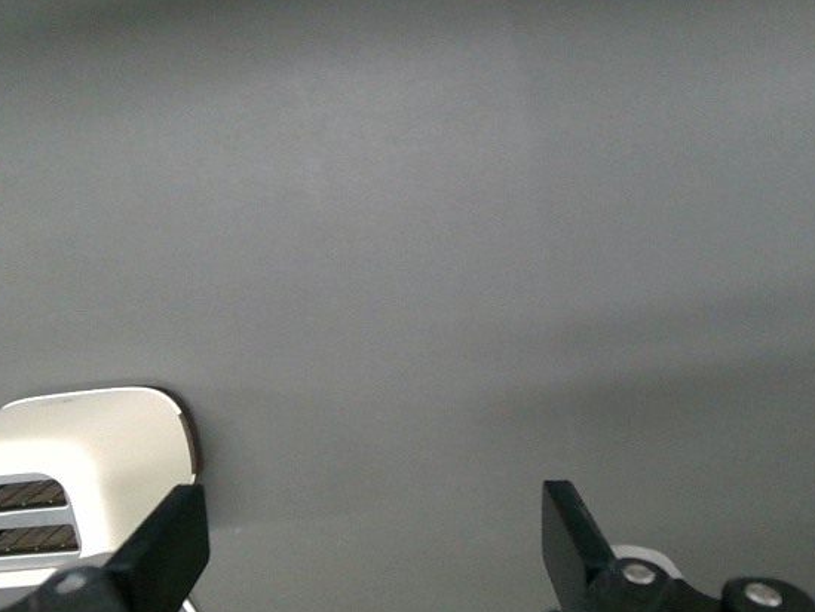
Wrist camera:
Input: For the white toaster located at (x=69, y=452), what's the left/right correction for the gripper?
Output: Roughly 279 millimetres to the left.
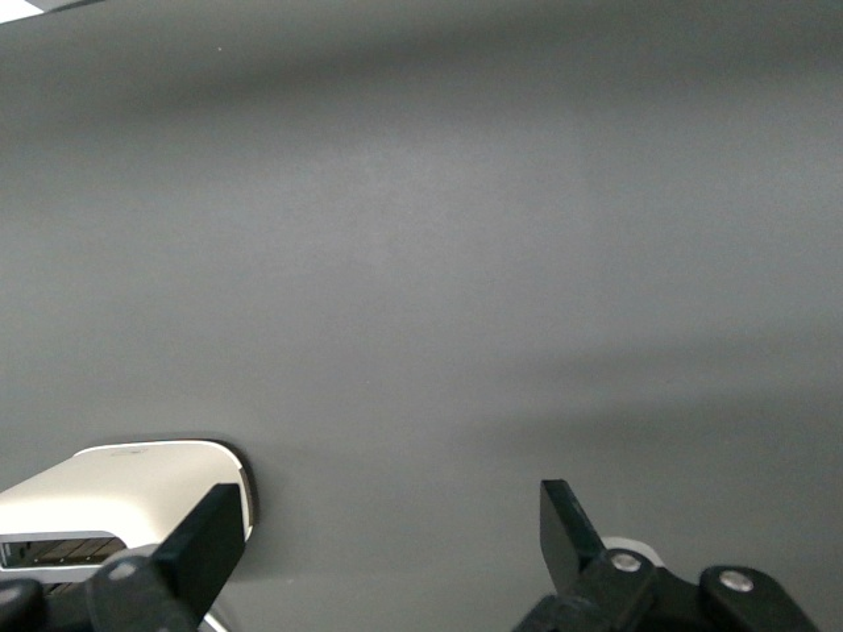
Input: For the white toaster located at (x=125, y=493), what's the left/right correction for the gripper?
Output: Roughly 259 millimetres to the left.
